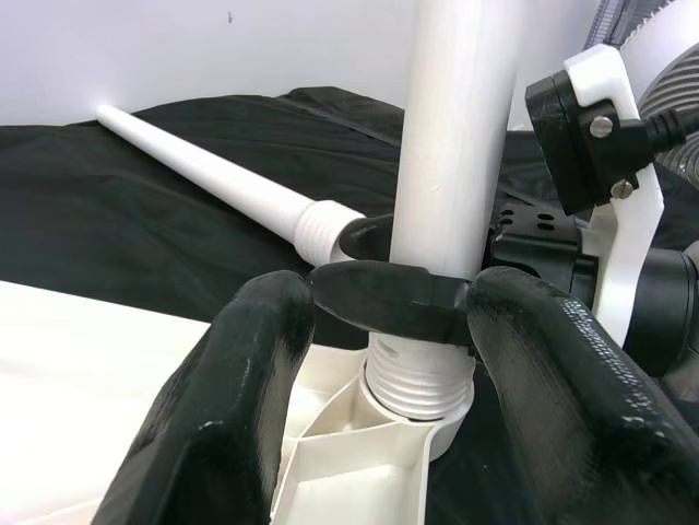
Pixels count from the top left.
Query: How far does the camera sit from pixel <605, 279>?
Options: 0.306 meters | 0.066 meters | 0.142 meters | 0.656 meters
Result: 0.142 meters
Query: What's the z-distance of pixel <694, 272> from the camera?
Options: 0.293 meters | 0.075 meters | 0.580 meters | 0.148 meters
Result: 0.148 meters
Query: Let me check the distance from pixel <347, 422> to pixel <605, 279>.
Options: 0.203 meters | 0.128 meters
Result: 0.128 meters
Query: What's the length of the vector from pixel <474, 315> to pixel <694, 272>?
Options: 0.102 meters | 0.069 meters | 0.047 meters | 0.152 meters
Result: 0.102 meters
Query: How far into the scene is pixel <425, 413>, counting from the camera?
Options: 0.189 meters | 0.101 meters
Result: 0.189 meters
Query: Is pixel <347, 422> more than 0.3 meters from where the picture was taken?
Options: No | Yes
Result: No
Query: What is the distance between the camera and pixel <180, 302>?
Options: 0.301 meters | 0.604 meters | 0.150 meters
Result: 0.301 meters
